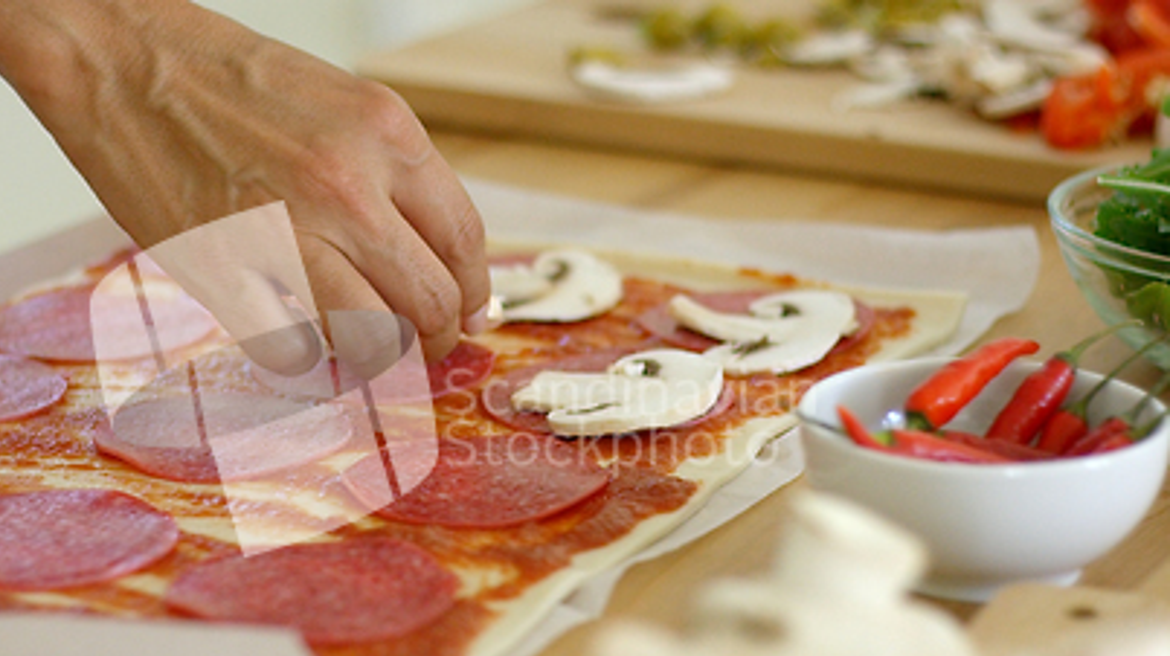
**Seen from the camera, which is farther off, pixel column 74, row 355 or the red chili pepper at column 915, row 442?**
Pixel column 74, row 355 lies farther out.

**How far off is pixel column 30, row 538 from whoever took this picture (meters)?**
I'd say 0.65 meters.

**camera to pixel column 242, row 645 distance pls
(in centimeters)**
It's about 57 centimeters away.

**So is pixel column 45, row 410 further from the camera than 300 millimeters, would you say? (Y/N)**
Y

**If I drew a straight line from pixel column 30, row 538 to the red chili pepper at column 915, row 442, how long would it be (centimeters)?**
I get 25 centimeters.

